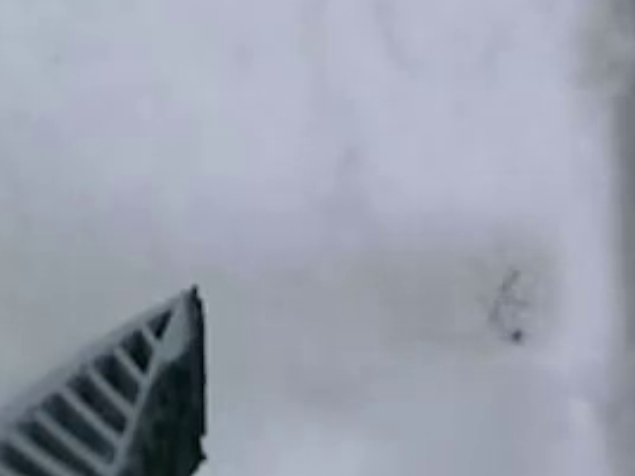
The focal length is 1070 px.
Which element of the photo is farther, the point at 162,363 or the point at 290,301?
the point at 290,301

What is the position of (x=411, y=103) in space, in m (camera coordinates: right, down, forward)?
(0.012, -0.017, 0.137)

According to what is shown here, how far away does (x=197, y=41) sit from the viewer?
0.136 metres

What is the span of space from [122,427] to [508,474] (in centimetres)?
5.7

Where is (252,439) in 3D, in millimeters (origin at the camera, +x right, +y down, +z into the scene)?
(-8, 26, 139)

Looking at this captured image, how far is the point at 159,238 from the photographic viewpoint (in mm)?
137

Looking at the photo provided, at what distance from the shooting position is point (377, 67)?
137 millimetres

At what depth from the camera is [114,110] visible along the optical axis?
0.445 ft

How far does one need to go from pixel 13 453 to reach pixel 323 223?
0.053 metres

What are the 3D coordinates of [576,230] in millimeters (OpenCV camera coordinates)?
(33, -1, 139)

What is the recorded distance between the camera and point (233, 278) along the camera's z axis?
0.452 feet

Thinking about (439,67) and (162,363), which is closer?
(162,363)

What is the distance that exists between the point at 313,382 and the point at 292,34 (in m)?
0.045

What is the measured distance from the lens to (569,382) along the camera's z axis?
14.1 cm

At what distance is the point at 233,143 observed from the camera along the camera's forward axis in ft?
0.448

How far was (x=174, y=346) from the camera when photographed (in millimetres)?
116

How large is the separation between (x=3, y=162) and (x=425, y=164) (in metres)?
0.054

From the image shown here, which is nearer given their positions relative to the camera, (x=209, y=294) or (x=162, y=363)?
(x=162, y=363)

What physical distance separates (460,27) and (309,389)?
50 mm

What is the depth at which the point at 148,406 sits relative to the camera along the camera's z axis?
0.108 m

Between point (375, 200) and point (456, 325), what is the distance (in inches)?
0.75
